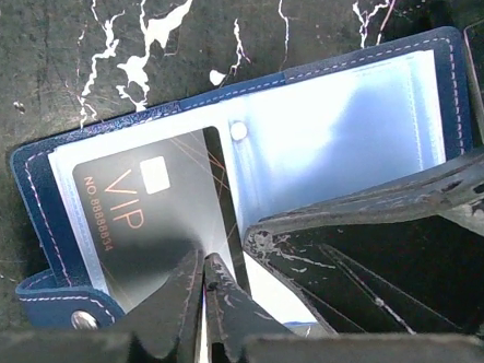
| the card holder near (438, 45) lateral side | right |
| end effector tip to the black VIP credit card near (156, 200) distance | 0.027 meters |
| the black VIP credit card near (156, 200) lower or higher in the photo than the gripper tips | higher |
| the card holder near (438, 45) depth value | 0.136 meters |
